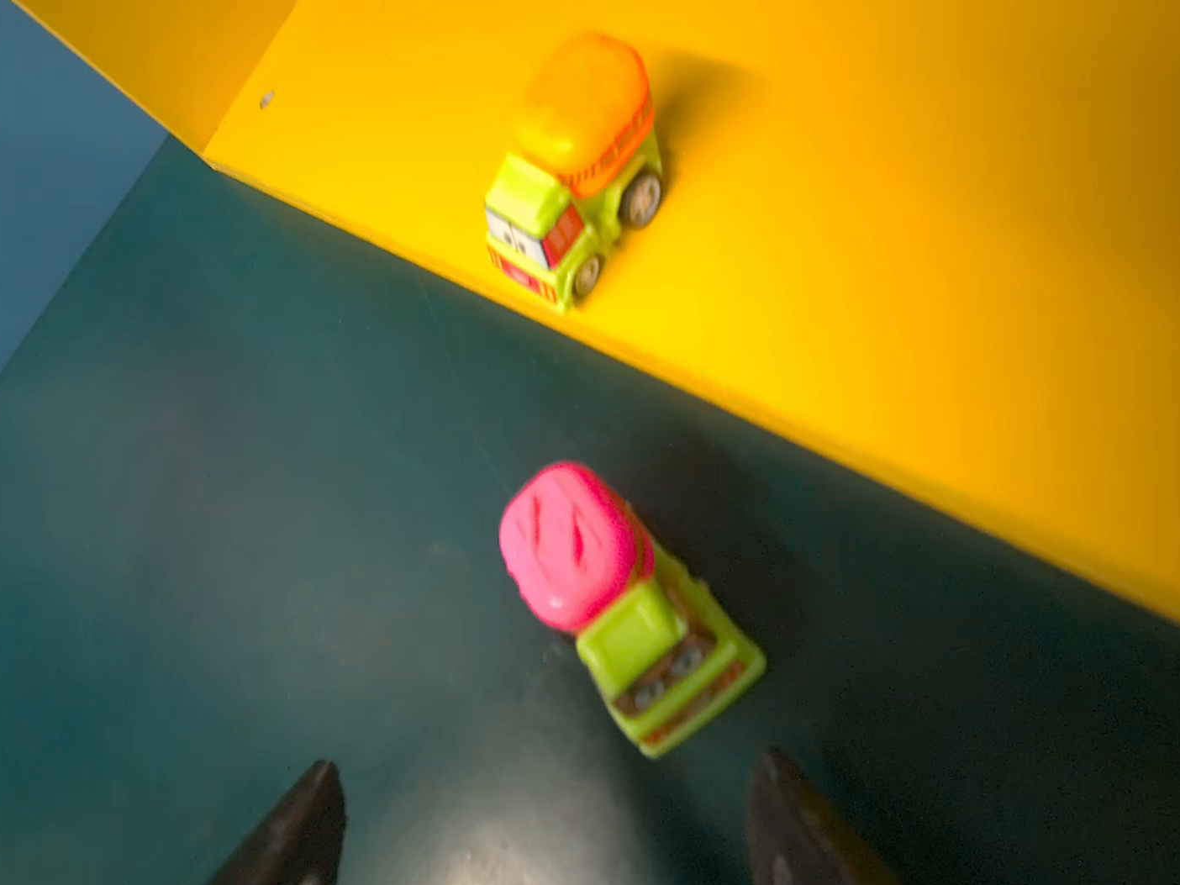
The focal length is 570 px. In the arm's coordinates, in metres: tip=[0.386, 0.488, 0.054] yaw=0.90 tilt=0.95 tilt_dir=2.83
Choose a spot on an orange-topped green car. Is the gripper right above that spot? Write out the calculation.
Orange-topped green car: pixel (579, 173)
Where the gripper would land: (598, 783)
Gap right in the image ≈ 0.016 m (measured in the arm's xy plane; from this camera angle, the point appears left of the landing spot)
Gap up in the image ≈ 0.116 m
Image right, in the arm's axes = (cos(yaw), sin(yaw)) = (cos(0.90), sin(0.90)) = (0.622, 0.783)
Image up, in the arm's axes = (-sin(yaw), cos(yaw)) = (-0.783, 0.622)
Move = gap right · image right + gap up · image up = 0.016 · (0.622, 0.783) + 0.116 · (-0.783, 0.622) = (-0.081, 0.085) m
Goal = tip + move = (0.386, 0.488) + (-0.081, 0.085) = (0.305, 0.573) m
Distance to move = √((-0.081)² + 0.085²) = 0.117 m
Lined up (within 0.02 m)? 0.117 ≥ 0.02, so no
